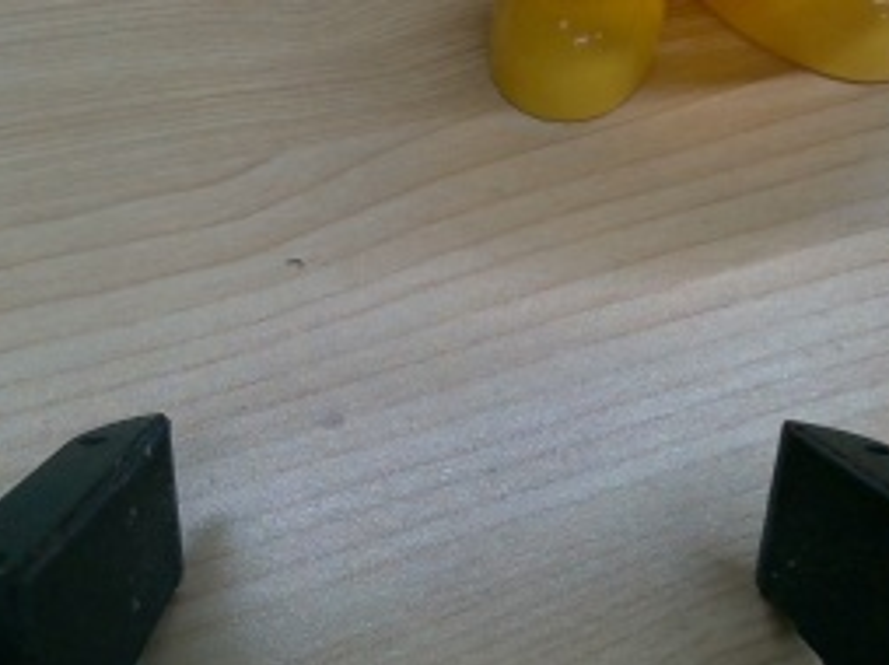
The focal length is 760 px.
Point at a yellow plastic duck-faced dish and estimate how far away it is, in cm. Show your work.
Pixel: (572, 47)
Edges: (491, 59), (652, 59)
Size in pixels = 652 - 491 = 161 px
Physical size ≈ 3.0 cm
Depth = focal length · physical size / size in pixels = 760 · 3.0 / 161 = 14.2 cm
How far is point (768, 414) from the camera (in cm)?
11.4
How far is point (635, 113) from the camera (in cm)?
14.4
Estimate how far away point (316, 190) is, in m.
0.135
